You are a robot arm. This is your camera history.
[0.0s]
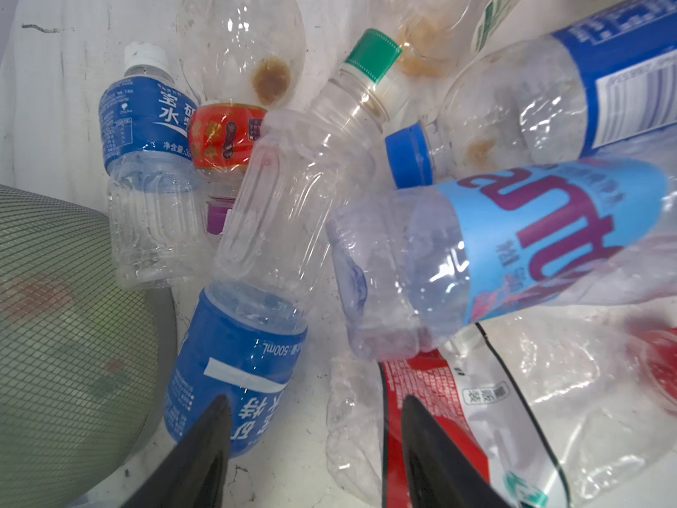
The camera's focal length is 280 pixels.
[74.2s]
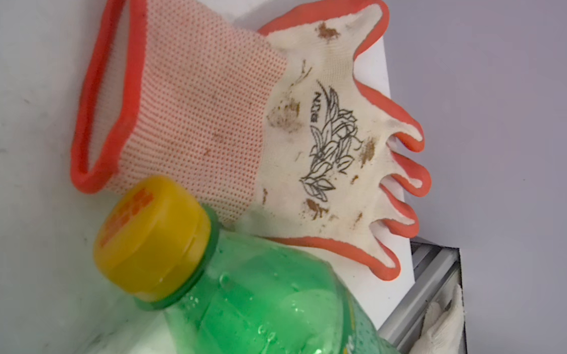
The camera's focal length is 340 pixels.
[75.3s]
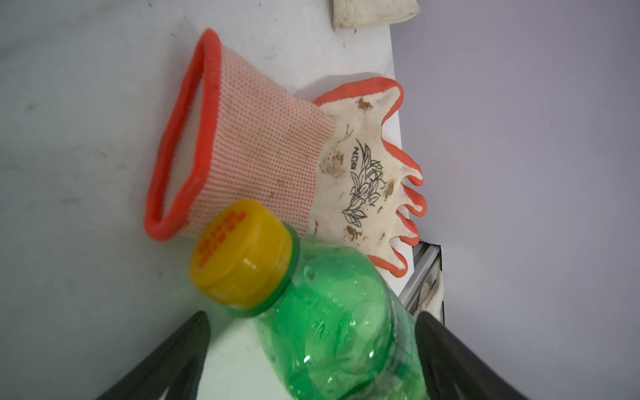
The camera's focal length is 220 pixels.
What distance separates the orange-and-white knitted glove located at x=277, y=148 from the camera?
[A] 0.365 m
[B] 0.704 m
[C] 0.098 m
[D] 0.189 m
[C] 0.098 m
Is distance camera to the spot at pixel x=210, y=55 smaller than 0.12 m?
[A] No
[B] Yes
[B] Yes
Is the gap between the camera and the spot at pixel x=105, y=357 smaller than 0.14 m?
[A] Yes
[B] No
[A] Yes
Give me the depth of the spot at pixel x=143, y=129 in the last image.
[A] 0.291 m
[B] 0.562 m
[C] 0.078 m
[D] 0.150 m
[C] 0.078 m
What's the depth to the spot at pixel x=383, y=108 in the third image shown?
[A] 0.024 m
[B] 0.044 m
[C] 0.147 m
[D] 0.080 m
[C] 0.147 m
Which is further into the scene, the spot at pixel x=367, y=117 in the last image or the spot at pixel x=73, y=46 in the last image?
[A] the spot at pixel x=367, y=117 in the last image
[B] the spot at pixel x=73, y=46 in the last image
[A] the spot at pixel x=367, y=117 in the last image
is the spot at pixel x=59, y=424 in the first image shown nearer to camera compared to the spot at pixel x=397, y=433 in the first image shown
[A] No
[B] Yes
[A] No
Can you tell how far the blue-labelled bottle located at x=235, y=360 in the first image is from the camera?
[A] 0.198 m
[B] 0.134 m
[B] 0.134 m
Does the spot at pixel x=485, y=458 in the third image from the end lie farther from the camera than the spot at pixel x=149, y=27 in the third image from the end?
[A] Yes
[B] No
[B] No
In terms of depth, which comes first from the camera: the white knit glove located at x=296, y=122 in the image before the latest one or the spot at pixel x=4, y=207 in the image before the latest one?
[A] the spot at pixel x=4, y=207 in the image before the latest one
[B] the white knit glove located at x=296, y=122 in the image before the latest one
[A] the spot at pixel x=4, y=207 in the image before the latest one
